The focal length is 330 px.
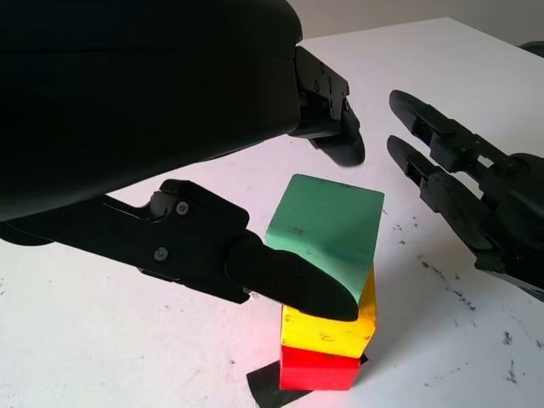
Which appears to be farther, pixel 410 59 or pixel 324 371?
pixel 410 59

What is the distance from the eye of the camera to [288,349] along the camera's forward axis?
0.689 feet

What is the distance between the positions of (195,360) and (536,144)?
1.734 feet

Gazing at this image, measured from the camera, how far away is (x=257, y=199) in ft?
1.267

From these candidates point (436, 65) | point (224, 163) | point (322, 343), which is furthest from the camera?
point (436, 65)

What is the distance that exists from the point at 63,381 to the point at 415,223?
13.86 inches

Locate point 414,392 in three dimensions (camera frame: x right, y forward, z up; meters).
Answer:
(0.106, 0.245, -0.142)

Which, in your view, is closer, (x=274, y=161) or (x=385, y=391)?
(x=385, y=391)

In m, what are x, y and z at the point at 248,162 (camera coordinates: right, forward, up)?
(-0.029, 0.431, 0.050)

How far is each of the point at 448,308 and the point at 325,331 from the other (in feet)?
0.548

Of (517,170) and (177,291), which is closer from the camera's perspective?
(517,170)

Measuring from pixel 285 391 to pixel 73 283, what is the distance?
0.215 m

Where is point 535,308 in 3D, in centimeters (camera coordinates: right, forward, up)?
(23.8, 29.7, -9.6)

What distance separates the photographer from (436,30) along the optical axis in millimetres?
778

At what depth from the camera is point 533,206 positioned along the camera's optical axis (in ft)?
0.610

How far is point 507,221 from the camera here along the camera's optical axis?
19.3cm

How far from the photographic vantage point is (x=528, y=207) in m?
0.188

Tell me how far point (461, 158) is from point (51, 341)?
345mm

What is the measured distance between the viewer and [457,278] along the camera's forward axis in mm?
316

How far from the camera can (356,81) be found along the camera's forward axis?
0.592 meters

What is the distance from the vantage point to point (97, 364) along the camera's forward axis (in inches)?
10.15

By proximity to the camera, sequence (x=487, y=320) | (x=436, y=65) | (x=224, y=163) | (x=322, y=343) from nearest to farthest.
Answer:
(x=322, y=343) → (x=487, y=320) → (x=224, y=163) → (x=436, y=65)

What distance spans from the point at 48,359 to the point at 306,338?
0.692 ft
